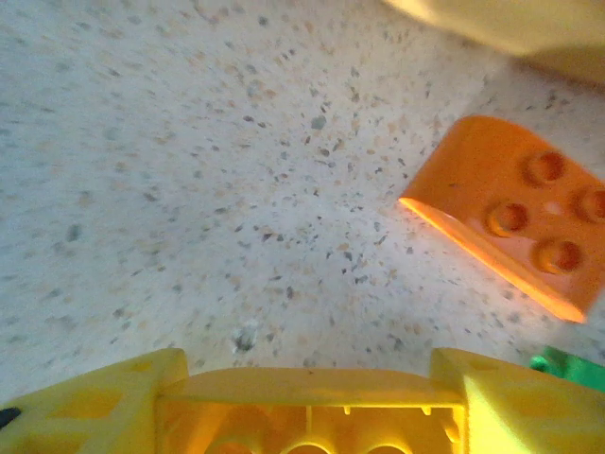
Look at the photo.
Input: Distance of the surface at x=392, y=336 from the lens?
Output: 11.3 centimeters.
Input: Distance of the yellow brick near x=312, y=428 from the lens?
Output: 7.4 centimeters.
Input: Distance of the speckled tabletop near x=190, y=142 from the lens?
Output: 11.8 centimeters.
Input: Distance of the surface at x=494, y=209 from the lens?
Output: 9.5 centimeters.
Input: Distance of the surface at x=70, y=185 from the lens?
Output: 11.8 centimeters.
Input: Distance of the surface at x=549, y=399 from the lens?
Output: 7.0 centimeters.
